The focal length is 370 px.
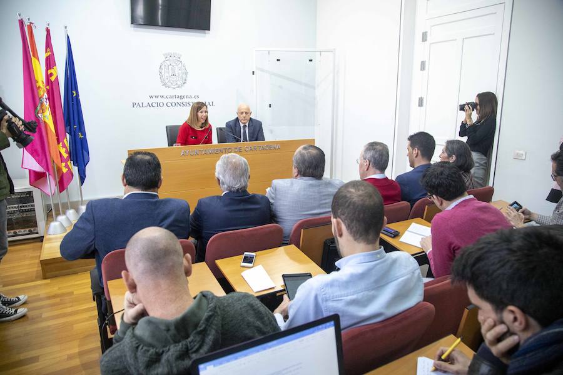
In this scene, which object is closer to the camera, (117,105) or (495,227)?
(495,227)

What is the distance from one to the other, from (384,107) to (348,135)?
0.98m

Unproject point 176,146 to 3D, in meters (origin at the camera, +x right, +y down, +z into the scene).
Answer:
(-1.18, -0.46, 4.08)

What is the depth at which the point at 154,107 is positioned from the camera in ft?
18.2

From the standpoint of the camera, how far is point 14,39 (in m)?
4.55

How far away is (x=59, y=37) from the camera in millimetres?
4820

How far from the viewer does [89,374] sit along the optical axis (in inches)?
88.7

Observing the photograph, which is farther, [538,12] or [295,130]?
[295,130]

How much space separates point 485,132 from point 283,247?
285cm

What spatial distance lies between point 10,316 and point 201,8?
15.3ft

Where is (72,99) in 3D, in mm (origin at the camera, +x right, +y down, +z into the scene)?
(-2437, -1027, 4273)

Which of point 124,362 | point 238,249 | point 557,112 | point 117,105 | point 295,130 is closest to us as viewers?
point 124,362

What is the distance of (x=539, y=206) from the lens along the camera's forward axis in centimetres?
367

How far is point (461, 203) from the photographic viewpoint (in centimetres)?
201

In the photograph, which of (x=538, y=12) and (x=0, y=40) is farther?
(x=0, y=40)

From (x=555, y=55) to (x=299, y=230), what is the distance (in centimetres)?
304

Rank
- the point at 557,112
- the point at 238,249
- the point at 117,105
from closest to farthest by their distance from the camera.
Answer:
the point at 238,249 < the point at 557,112 < the point at 117,105

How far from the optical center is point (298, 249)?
225cm

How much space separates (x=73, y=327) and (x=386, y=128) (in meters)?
4.45

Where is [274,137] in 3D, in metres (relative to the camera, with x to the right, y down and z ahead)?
(-0.12, -0.85, 6.22)

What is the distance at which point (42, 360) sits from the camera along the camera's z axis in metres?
2.38

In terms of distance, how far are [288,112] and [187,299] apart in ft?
17.9

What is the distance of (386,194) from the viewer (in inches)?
115
